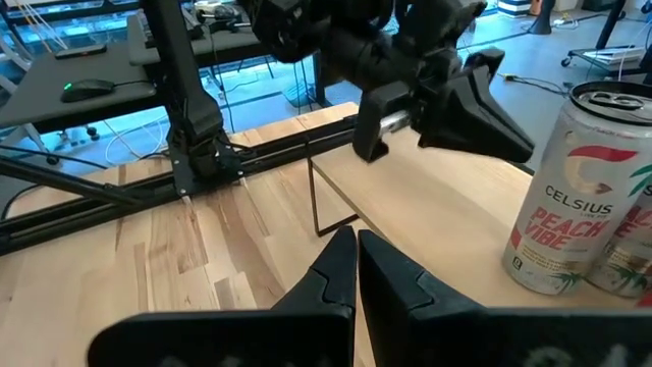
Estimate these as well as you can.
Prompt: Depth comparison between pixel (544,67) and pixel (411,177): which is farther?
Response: That's pixel (544,67).

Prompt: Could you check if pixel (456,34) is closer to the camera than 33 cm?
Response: yes

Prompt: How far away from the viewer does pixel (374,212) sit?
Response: Pixel (374,212) sits about 35.0 cm away.

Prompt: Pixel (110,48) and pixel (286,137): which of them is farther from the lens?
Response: Pixel (110,48).

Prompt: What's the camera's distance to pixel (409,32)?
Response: It's about 25.9 cm away.

